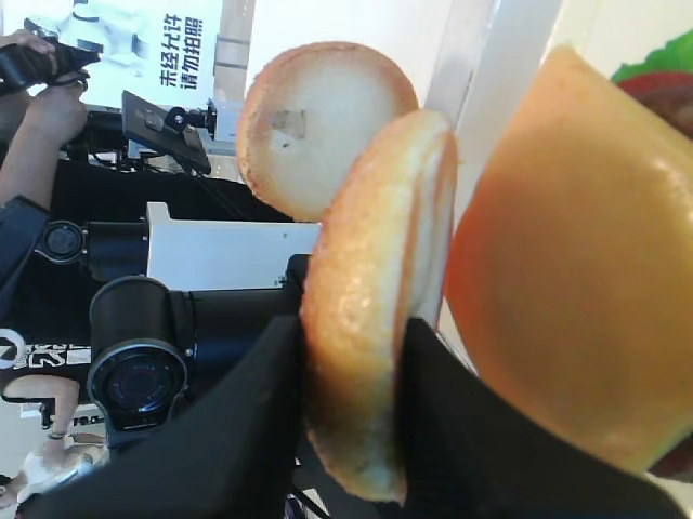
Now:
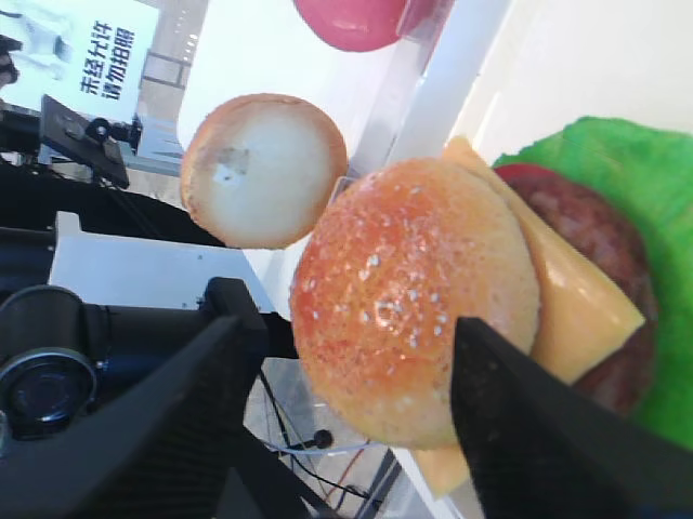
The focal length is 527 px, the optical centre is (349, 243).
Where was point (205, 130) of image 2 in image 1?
[255, 93]
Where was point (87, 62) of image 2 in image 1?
[162, 55]
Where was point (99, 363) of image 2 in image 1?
[187, 351]
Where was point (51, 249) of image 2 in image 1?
[145, 239]
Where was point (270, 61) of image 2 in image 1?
[326, 14]
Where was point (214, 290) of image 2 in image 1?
[295, 268]
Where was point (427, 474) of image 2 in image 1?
hidden
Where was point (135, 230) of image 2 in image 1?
[221, 214]
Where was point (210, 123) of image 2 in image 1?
[260, 85]
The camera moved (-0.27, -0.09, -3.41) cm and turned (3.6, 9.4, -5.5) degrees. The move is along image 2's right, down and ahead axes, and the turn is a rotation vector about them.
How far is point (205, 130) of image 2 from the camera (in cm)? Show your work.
Same point in image 1: (255, 93)
Lens distortion: small
Corrected for the turn = (255, 93) rotated by (-3.6, -9.4, 5.5) degrees = (179, 110)
Parallax in x = 179 - 205 = -26 px
Pixels from centre = 179 - 349 = -170 px
Depth = (focal length * move right - pixels from centre * move ahead) / parallax = (527 * (-0.27) - (-170) * (-3.41)) / (-26) = (-142.29 - 579.7) / (-26) = -721.99 / (-26) = 27.8 cm
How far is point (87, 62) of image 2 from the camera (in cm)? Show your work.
Same point in image 1: (162, 55)
Lens distortion: small
Corrected for the turn = (162, 55) rotated by (-3.6, -9.4, 5.5) degrees = (82, 57)
Parallax in x = 82 - 87 = -5 px, too small to triangulate
Depth ≈ 223.5 cm
